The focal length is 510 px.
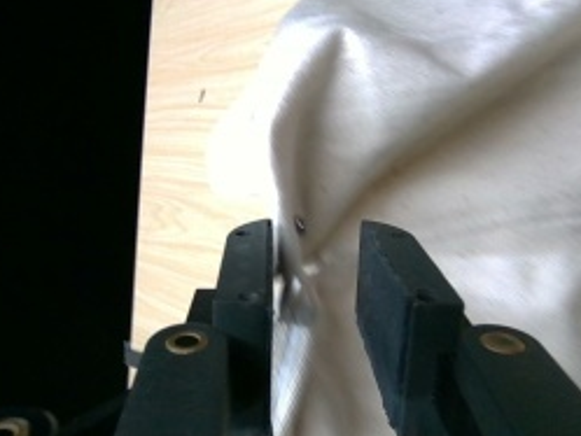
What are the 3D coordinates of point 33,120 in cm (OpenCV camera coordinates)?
(-45.6, -17.4, 88.4)

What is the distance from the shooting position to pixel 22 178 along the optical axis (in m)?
0.882

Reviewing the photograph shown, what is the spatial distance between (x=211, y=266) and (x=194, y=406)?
457mm

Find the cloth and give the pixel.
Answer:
(479,127)

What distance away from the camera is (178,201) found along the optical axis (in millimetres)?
547

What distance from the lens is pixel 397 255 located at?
0.299ft

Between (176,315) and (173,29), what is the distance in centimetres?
31.6

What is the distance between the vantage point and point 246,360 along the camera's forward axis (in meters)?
0.078

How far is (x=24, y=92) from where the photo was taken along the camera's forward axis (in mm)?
866

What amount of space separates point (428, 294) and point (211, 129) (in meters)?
0.456

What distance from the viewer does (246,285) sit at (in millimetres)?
82

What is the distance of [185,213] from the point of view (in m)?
0.538

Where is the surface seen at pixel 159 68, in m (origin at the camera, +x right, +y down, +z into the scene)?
(-0.149, -0.169, 0.574)

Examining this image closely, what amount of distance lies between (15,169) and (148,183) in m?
0.430

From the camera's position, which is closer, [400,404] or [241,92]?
[400,404]

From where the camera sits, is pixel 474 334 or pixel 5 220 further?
pixel 5 220

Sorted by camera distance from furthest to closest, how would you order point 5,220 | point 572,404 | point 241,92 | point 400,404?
point 5,220
point 241,92
point 400,404
point 572,404

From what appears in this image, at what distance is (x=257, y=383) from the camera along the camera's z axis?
3.11 inches
